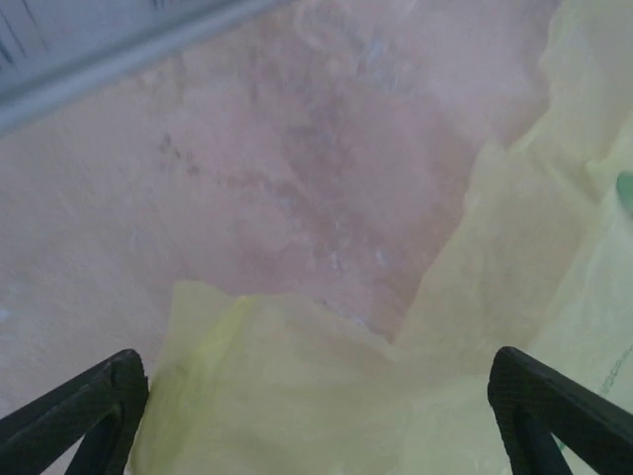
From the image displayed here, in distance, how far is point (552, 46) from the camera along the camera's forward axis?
0.963 feet

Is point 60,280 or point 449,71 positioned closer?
point 60,280

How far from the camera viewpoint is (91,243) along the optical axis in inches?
6.30

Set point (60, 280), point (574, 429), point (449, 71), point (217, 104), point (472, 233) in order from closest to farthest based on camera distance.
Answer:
point (574, 429)
point (60, 280)
point (217, 104)
point (472, 233)
point (449, 71)

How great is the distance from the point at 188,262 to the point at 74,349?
2.13 inches

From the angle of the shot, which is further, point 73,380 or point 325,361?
point 325,361

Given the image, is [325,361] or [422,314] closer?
[325,361]

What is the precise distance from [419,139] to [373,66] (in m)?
0.05

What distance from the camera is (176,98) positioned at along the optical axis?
0.19m

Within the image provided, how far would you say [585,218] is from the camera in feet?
0.83

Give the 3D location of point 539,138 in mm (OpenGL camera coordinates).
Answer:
(155, 66, -261)

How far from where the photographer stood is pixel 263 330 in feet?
0.55

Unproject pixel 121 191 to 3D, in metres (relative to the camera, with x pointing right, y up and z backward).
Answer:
(-0.084, 0.019, -0.169)

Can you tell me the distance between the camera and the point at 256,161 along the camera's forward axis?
0.19 m

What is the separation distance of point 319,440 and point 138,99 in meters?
0.17

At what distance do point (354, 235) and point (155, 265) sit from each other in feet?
0.31

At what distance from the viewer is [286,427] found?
0.16 metres

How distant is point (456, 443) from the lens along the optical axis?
0.585ft

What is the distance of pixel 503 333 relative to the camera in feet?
0.69

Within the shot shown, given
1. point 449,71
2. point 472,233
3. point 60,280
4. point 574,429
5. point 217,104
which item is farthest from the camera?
point 449,71

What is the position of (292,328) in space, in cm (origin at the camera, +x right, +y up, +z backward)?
(-0.9, -4.2, -17.3)

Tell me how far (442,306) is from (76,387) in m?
0.17

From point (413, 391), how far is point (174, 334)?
11.2 cm
